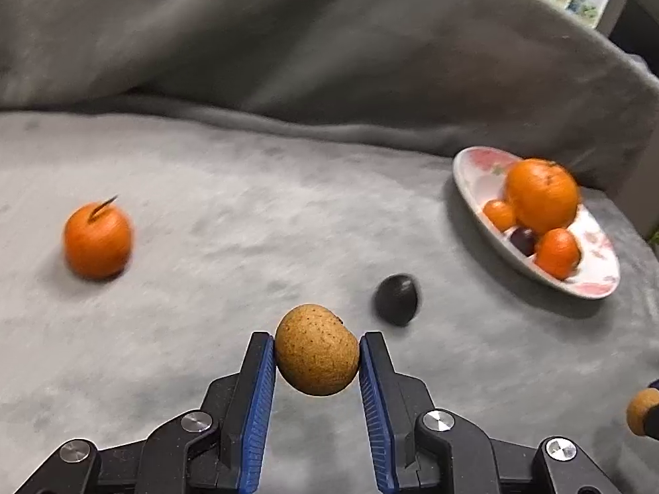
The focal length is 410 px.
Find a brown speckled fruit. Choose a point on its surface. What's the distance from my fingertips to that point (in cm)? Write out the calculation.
Where the fingertips would meet: at (316, 345), depth ~ 13.1 cm
Brown speckled fruit: at (316, 347), depth ~ 10.9 cm
Ahead = object depth - fingertip depth = 10.9 - 13.1 = -2.2 cm
Right of the fingertips ~ 0.0 cm
Down from the fingertips ~ -0.5 cm
Straight-line distance = sqrt(ahead**2 + right**2 + down**2) = sqrt((-2.2)**2 + 0.0**2 + (-0.5)**2) = 2.3 cm
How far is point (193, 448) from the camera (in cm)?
7.2
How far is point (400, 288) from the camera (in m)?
0.210
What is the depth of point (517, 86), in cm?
34.9
